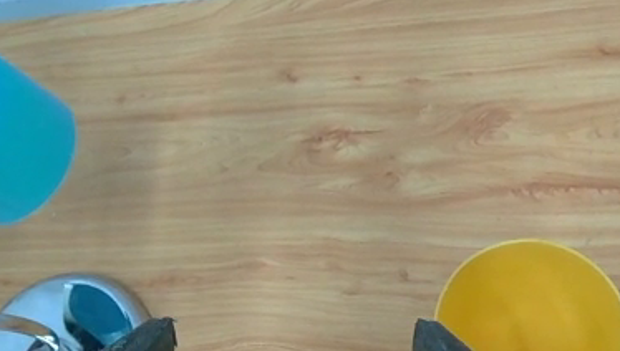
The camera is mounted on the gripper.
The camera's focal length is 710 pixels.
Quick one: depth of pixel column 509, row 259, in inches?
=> 13.0 in
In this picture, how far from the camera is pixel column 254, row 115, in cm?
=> 58.3 cm
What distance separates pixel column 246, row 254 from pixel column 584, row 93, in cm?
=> 27.5 cm
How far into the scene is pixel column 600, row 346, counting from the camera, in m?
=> 0.320 m
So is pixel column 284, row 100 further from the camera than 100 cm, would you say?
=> nope
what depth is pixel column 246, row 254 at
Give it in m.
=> 0.532 m
